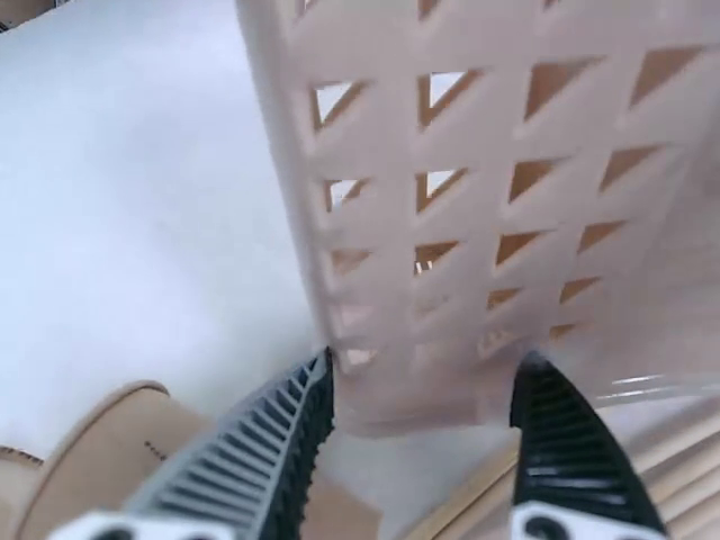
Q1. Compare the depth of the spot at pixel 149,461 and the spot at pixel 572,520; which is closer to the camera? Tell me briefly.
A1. The spot at pixel 572,520, by the look of it.

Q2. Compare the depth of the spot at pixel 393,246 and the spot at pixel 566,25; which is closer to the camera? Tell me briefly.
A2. The spot at pixel 566,25, by the look of it.

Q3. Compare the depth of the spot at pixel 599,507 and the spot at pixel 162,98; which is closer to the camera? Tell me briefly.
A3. The spot at pixel 599,507, by the look of it.

